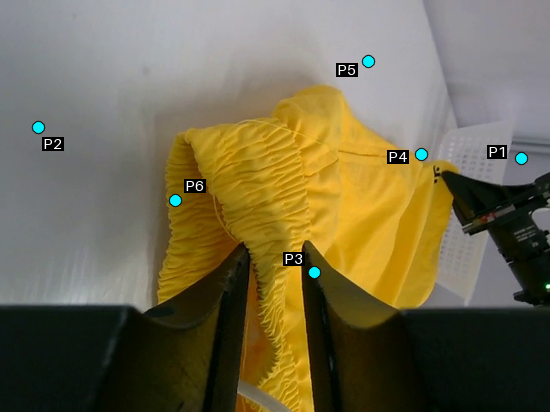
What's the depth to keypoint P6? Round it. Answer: 0.15 m.
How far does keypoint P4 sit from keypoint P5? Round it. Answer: 0.27 m.
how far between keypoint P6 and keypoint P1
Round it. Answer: 0.87 m.
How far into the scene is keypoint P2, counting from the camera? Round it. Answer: 0.11 m.
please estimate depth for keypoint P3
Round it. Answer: 0.11 m.
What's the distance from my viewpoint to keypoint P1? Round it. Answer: 0.76 m.
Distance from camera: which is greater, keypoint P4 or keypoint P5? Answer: Keypoint P4.
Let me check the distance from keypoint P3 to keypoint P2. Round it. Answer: 0.10 m.
